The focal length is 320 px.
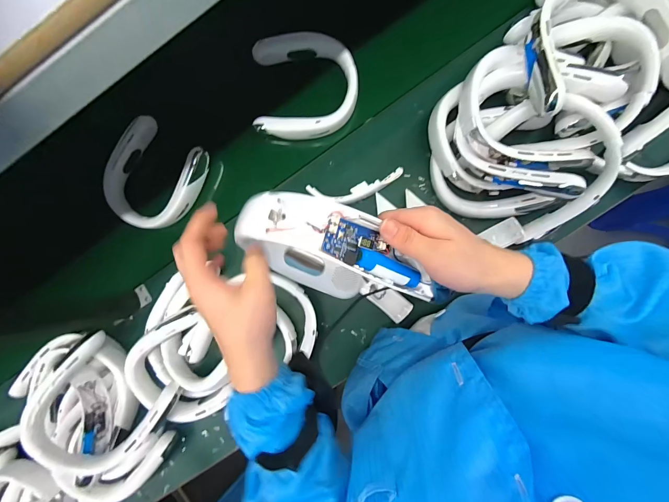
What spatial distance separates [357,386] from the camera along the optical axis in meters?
0.46

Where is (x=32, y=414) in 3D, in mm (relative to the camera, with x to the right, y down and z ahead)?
(-500, 269, 527)

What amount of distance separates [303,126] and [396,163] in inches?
7.69

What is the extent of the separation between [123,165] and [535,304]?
2.490 feet

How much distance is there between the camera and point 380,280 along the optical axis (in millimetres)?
275

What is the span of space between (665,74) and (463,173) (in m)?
0.30

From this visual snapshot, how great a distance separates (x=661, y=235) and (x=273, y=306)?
62.63 inches

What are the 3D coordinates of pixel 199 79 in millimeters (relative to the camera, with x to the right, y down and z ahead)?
(-302, -385, 715)

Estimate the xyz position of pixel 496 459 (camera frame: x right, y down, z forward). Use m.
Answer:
(0.107, 0.138, 0.211)

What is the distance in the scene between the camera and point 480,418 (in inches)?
9.46

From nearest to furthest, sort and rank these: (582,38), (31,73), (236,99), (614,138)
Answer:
(31,73), (614,138), (582,38), (236,99)

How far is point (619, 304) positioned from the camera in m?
0.25

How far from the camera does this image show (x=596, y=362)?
237 mm

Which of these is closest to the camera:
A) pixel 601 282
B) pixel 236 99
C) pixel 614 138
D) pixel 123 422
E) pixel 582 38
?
pixel 601 282

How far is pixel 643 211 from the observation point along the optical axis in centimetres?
115.7

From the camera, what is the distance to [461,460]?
22.2 centimetres

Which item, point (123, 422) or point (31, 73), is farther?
point (123, 422)

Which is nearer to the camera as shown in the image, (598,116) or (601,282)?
(601,282)

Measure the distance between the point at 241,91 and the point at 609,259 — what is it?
805 mm

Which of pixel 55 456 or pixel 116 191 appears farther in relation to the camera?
pixel 116 191

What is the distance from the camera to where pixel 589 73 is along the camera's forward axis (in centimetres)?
45.4

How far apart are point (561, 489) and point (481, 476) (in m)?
0.04

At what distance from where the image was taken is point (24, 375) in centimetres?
64.5
